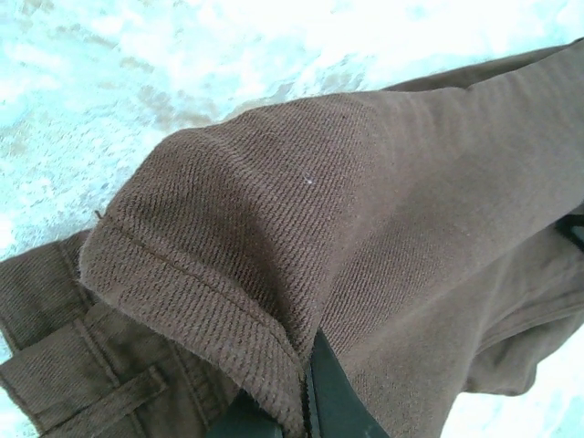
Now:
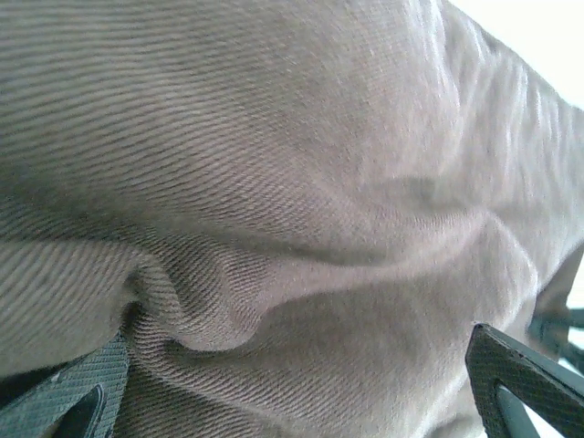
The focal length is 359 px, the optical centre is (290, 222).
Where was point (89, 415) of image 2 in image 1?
on the gripper
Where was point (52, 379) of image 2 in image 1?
on the gripper
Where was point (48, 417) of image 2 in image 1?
on the gripper
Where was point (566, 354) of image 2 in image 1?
out of view
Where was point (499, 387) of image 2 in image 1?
on the gripper
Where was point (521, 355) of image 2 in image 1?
on the gripper
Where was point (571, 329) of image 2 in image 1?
out of view
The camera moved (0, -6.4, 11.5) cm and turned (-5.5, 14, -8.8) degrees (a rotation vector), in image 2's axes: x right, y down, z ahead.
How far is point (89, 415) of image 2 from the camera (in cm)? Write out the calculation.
Match in image 1: it moves with the camera, so can't triangulate
Estimated depth ≈ 8.2 cm
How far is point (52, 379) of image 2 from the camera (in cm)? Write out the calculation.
Match in image 1: it moves with the camera, so can't triangulate
Estimated depth ≈ 6.8 cm
